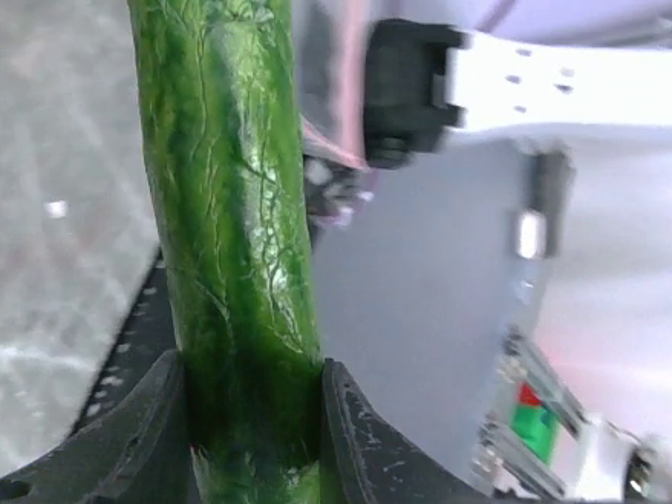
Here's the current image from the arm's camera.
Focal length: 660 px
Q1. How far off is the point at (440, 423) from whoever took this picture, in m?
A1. 0.720 m

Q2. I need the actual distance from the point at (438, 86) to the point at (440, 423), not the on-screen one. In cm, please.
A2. 42.2 cm

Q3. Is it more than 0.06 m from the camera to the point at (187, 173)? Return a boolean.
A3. true

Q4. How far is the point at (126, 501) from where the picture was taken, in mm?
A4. 69 mm

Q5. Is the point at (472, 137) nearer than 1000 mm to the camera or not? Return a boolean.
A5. true

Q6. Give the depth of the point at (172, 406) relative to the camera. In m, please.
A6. 0.107 m

